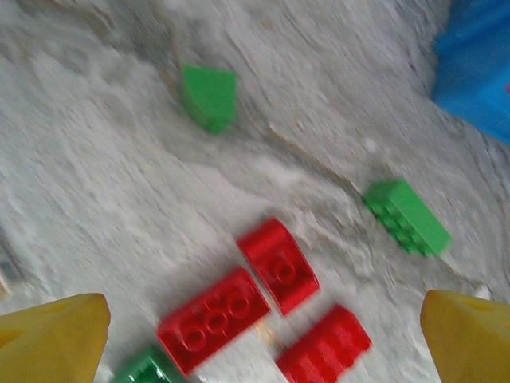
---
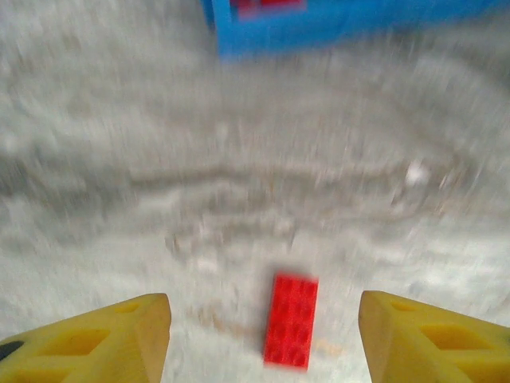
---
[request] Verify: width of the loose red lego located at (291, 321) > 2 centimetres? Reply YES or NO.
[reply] YES.
